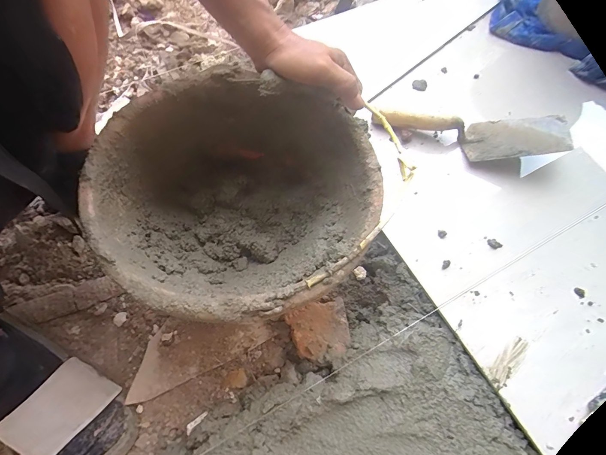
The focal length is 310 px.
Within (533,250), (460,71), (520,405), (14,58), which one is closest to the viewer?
(14,58)

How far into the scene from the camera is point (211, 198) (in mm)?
432

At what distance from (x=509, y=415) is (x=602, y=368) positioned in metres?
0.134

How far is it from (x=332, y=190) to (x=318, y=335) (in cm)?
19.3

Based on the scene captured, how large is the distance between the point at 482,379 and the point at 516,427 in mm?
58

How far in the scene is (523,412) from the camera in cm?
35.9

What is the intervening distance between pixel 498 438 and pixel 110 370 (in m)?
0.493

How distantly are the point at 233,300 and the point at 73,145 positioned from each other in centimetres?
30.7

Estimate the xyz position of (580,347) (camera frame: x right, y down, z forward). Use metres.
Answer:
(0.348, 0.150, 0.392)

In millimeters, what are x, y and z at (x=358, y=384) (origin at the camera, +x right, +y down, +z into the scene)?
(65, 184, 367)

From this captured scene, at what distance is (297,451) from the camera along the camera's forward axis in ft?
1.146

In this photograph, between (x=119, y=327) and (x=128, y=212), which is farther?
(x=119, y=327)

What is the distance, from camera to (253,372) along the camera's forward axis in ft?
1.355

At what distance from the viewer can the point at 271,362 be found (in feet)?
1.367

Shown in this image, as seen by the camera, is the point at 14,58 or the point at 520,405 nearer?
the point at 14,58

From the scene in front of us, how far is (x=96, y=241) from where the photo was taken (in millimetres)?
281

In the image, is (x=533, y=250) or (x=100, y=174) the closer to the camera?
(x=100, y=174)

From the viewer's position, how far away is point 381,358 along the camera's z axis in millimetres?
389

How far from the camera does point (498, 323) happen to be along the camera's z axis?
40.1cm

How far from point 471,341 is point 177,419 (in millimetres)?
380

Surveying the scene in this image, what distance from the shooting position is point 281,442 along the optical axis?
1.156 feet

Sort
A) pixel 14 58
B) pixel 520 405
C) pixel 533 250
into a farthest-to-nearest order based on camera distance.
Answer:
pixel 533 250 → pixel 520 405 → pixel 14 58

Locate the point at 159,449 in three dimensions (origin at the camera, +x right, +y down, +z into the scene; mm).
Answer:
(-174, 269, 378)
